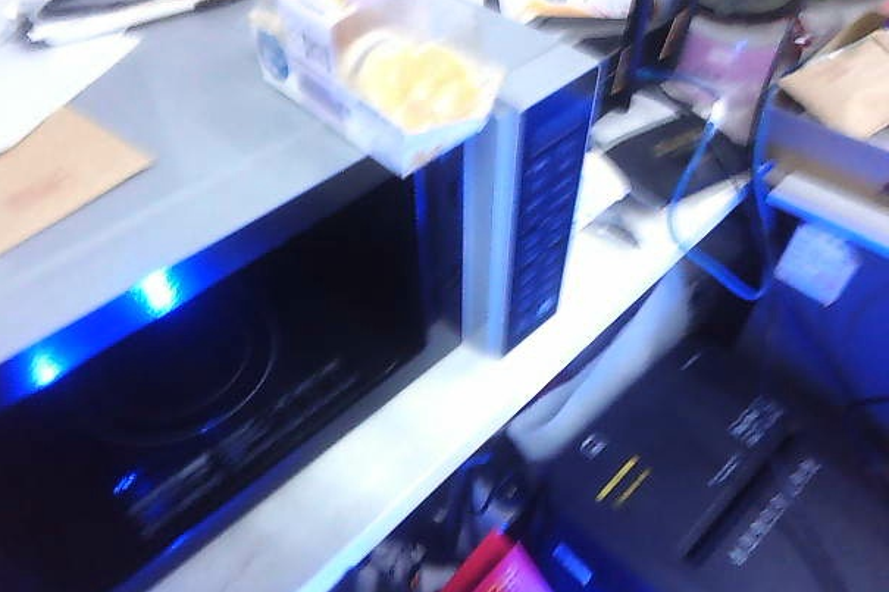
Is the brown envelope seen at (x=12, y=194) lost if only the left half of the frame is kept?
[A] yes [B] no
B
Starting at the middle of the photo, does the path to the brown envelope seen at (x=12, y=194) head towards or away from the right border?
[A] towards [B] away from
B
